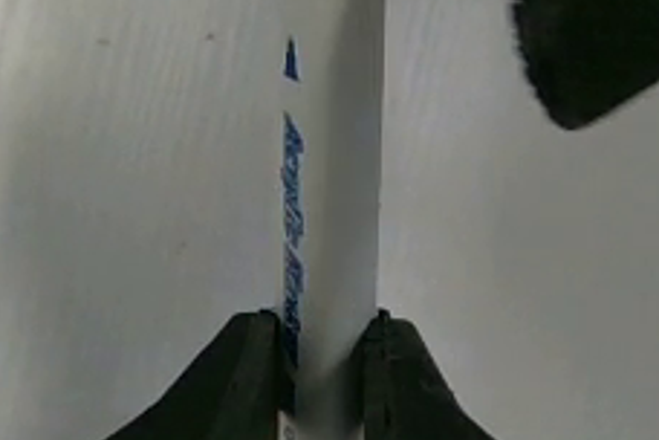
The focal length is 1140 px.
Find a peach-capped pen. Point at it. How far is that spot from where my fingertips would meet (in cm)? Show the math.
Where the fingertips would meet: at (315, 345), depth ~ 14.9 cm
Peach-capped pen: at (316, 88), depth ~ 12.5 cm
Forward = object depth - fingertip depth = 12.5 - 14.9 = -2.4 cm
Right of the fingertips ~ 0.1 cm
Down from the fingertips ~ -3.1 cm
Distance = sqrt(forward**2 + right**2 + down**2) = sqrt((-2.4)**2 + 0.1**2 + (-3.1)**2) = 3.9 cm
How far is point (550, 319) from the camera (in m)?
0.373
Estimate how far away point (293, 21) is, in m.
0.124
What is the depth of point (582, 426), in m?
0.370
